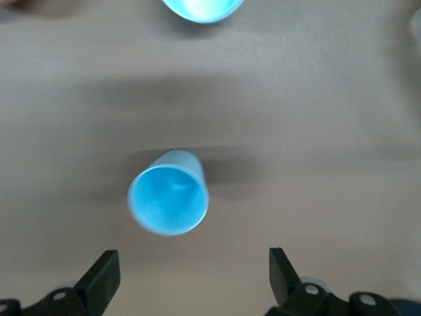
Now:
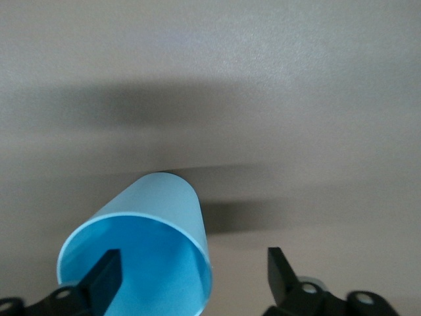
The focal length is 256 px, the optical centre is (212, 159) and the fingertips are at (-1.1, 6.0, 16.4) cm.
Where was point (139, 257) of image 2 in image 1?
[168, 196]
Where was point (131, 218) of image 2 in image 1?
[167, 170]
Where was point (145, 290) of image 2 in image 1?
[171, 213]
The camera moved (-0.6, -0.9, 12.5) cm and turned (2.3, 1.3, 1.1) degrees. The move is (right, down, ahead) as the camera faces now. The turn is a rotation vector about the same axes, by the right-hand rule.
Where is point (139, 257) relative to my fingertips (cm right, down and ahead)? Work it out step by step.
Same point in image 1: (168, 196)
Lens distortion: small
Without the rotation = (168, 196) rotated by (-2.3, -1.3, -1.1) degrees = (163, 208)
Shift in y = 208 - 257 = -49 px
Pixels from centre = 208 - 159 = 49 px
Depth = (focal length × move down - pixels from centre × move ahead) / shift = (256 × (-0.9) - 49 × 12.5) / (-49) = (-230.4 - 612.5) / (-49) = -842.9 / (-49) = 17.2 cm
Right of the camera = (x - centre x) × depth / focal length = (139 - 212) × 17.2 / 256 = -4.9 cm
Down from the camera = (y - centre y) × depth / focal length = (257 - 159) × 17.2 / 256 = 6.6 cm
Offset = (right, down, depth) - fingertips = (-4.9, 6.6, 17.2) - (-1.1, 6.0, 16.4) = (-3.8, 0.6, 0.8) cm
Would the fingertips close on that exact spot? maybe
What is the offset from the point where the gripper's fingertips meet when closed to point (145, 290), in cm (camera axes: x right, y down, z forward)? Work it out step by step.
Same point in image 1: (171, 213)
Lens distortion: small
Without the rotation = (171, 213) rotated by (-2.3, -1.3, -1.1) degrees = (166, 225)
Shift in y = 225 - 290 = -65 px
Pixels from centre = 225 - 159 = 66 px
Depth = (focal length × move down - pixels from centre × move ahead) / shift = (256 × (-0.9) - 66 × 12.5) / (-65) = (-230.4 - 825) / (-65) = -1055.4 / (-65) = 16.2 cm
Right of the camera ≈ -4.3 cm
Down from the camera ≈ 8.4 cm
Offset = (right, down, depth) - fingertips = (-4.3, 8.4, 16.2) - (-1.1, 6.0, 16.4) = (-3.2, 2.4, -0.2) cm
Would the fingertips close on that exact spot? no
